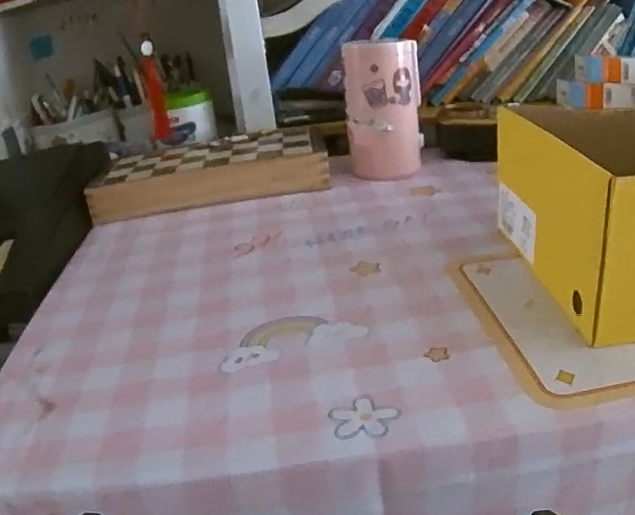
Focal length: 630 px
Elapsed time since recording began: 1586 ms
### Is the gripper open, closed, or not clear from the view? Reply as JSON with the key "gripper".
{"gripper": "open"}

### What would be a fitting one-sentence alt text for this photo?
A table with a pink and white checked cover holds a yellow box, a pink cylinder and a wooden chessboard box, with books behind.

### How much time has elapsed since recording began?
1586 ms

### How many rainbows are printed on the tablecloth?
There is one rainbow printed on the tablecloth.

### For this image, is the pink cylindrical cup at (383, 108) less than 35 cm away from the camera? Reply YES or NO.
NO

